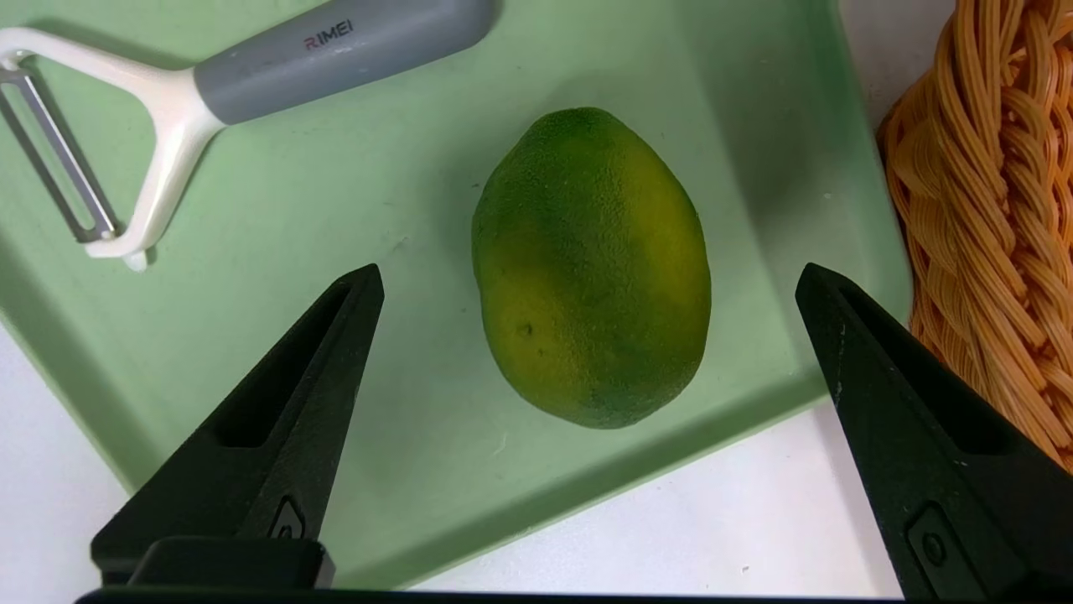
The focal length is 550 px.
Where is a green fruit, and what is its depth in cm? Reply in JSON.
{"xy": [592, 268], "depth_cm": 12.3}
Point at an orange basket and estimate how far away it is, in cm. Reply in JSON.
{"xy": [980, 209], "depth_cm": 11.0}
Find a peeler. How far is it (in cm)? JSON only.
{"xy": [209, 92], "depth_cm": 15.0}
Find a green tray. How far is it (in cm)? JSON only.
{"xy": [416, 369], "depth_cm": 18.9}
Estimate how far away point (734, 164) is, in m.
0.186
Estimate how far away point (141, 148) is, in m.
0.165
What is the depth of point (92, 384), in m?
0.177
